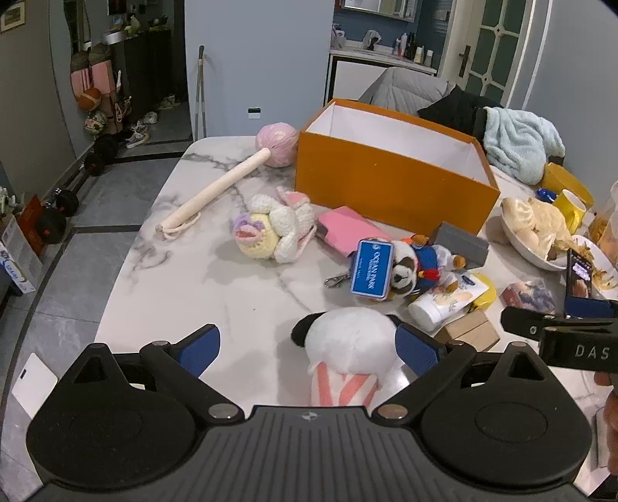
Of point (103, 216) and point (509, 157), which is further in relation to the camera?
point (103, 216)

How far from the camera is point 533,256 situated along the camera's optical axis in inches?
14.29

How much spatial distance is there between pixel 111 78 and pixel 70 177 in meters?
0.98

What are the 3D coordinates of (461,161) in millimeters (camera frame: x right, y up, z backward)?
(306, 191, -494)

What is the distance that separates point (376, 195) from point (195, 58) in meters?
1.74

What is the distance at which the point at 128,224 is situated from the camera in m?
1.41

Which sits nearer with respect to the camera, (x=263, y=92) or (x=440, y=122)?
(x=440, y=122)

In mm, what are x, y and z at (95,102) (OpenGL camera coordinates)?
(-1792, 1310, -1654)

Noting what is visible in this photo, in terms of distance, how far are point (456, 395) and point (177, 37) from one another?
12.208 ft

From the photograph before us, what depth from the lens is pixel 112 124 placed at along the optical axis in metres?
1.97

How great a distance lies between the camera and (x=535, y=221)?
0.43 meters

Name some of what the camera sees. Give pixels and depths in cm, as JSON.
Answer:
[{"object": "white panda plush", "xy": [348, 340], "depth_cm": 22.1}, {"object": "marble table", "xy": [216, 278], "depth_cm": 33.4}, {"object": "open orange box", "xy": [390, 185], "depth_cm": 37.8}, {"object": "crochet bunny", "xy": [270, 228], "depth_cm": 32.0}, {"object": "dressed panda plush", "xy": [417, 270], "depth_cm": 30.5}, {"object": "pink ball", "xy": [279, 145], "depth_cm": 46.3}]

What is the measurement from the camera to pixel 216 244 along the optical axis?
14.65 inches

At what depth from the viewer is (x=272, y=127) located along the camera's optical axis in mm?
464

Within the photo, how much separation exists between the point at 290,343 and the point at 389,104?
3.105 feet

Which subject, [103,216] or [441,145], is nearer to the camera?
[441,145]

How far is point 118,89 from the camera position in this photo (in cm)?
187.3

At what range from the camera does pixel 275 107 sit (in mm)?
1753
